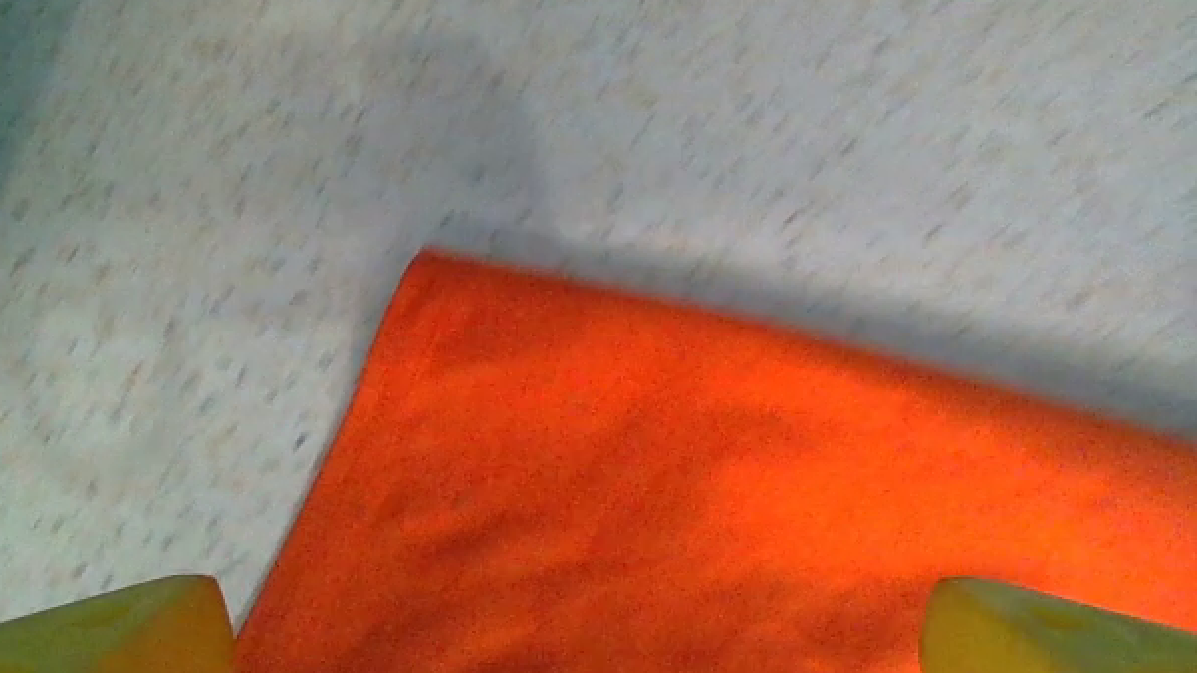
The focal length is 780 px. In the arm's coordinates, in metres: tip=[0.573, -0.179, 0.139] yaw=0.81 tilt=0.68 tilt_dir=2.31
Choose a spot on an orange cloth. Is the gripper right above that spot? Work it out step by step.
Orange cloth: at (614, 554)
Spot straight below the gripper: (550, 554)
Error right in the image ≈ 0.016 m
Error up in the image ≈ 0.000 m
Image right, in the arm's axes = (cos(yaw), sin(yaw)) = (cos(0.81), sin(0.81)) = (0.689, 0.724)
Image up, in the arm's axes = (-sin(yaw), cos(yaw)) = (-0.724, 0.689)
Move = error right × image right + error up × image up = 0.016 × (0.689, 0.724) + 0.000 × (-0.724, 0.689) = (0.011, 0.012) m
New position = tip + move = (0.573, -0.179) + (0.011, 0.012) = (0.584, -0.167) m
Length of the move = √(0.011² + 0.012²) = 0.016 m
Lined up (within 0.02 m)? 0.016 < 0.02, so yes
